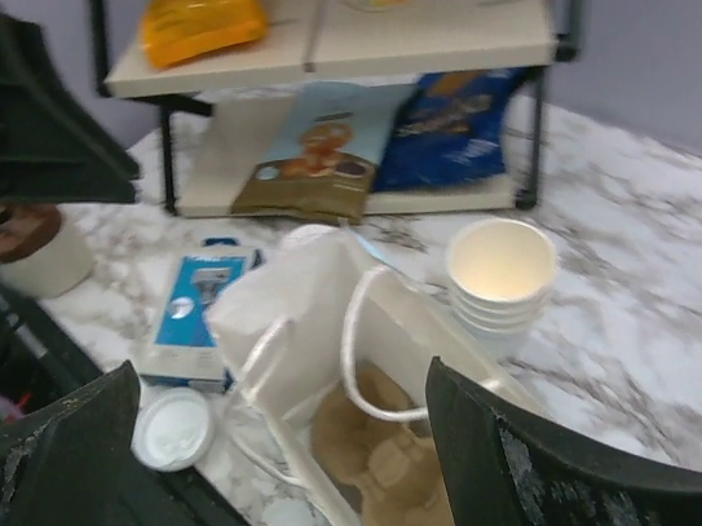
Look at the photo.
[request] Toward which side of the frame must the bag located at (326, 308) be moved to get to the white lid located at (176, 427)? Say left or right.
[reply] Left.
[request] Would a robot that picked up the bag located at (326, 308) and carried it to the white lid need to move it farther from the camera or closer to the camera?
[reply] Farther.
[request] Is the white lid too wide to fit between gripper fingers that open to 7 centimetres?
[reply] Yes.
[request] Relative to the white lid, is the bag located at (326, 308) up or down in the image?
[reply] Up.
